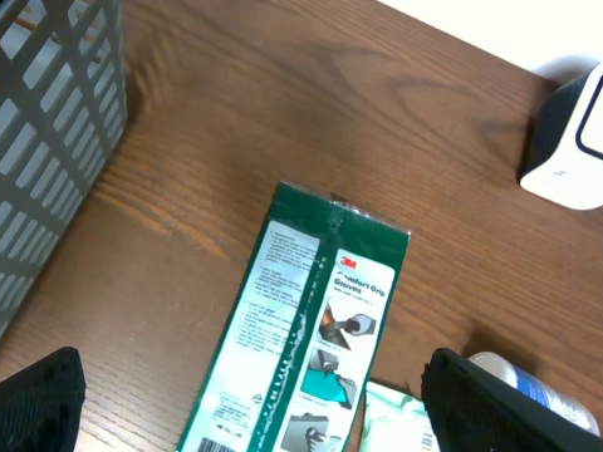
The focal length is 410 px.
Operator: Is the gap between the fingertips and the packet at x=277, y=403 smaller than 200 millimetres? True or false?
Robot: False
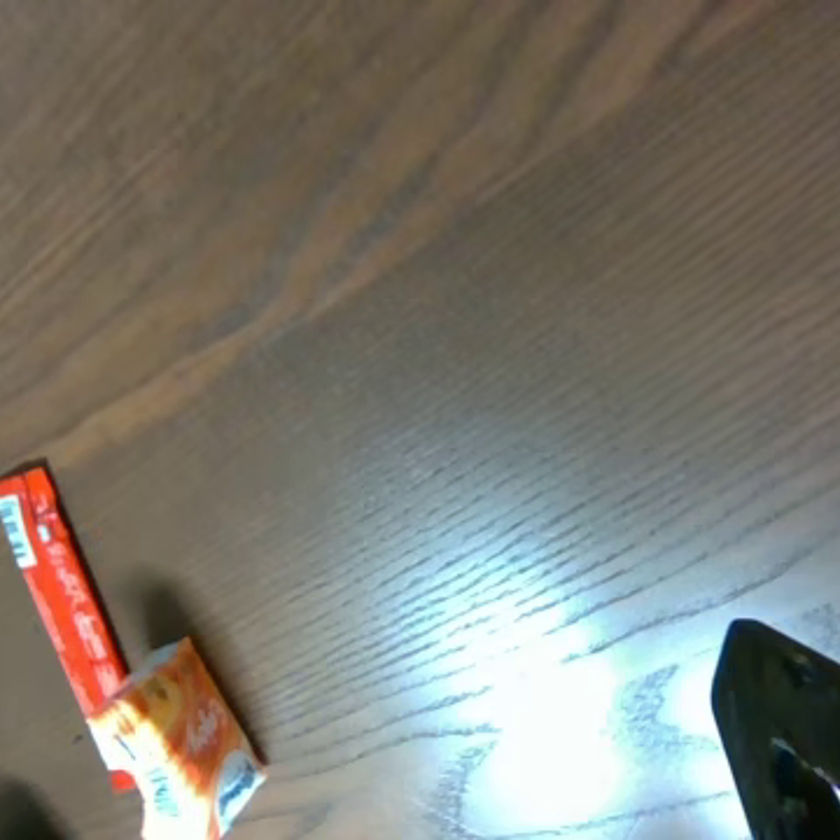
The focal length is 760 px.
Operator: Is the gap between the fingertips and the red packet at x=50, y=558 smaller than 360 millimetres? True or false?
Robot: True
